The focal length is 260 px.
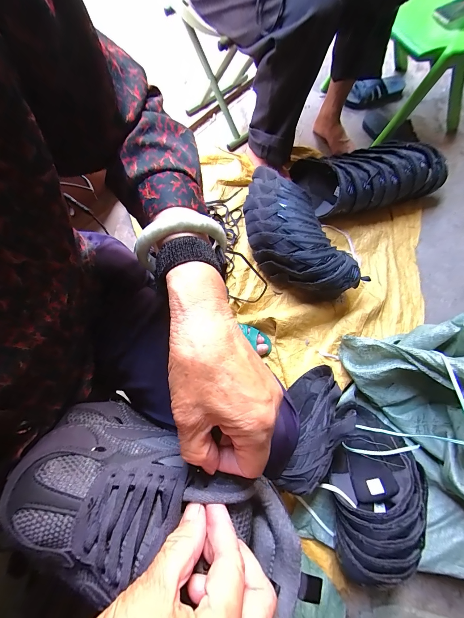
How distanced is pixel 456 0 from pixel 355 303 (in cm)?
85.8

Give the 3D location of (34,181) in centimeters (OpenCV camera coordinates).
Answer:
(-12.6, -8.1, 16.8)

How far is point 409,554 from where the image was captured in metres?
0.470

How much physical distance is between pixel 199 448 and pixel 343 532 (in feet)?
1.803

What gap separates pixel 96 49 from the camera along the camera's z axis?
0.577 feet

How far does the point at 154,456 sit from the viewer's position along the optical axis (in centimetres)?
22.5

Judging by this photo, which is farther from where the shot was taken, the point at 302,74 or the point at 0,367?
the point at 302,74

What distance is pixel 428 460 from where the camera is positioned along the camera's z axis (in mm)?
610

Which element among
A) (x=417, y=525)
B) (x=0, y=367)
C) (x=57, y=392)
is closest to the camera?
(x=0, y=367)

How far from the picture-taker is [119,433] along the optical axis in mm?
250

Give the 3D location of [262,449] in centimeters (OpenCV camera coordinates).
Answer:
(2.0, 9.4, 17.5)

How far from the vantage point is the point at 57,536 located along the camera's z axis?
19.4cm

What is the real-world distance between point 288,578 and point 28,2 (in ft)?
1.309

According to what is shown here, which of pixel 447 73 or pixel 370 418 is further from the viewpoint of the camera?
pixel 447 73

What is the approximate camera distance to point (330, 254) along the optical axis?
650 millimetres

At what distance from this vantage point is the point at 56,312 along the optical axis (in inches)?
8.26

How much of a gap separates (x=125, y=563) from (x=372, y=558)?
1.758 ft

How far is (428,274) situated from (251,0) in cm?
82.1

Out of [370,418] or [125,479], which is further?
[370,418]

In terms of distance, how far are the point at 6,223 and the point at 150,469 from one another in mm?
208

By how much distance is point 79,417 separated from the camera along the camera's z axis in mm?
254

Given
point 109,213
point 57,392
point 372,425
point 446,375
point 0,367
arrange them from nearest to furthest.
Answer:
point 0,367 → point 57,392 → point 446,375 → point 372,425 → point 109,213

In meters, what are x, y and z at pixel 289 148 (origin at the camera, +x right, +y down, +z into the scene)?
(0.167, -0.470, 0.770)
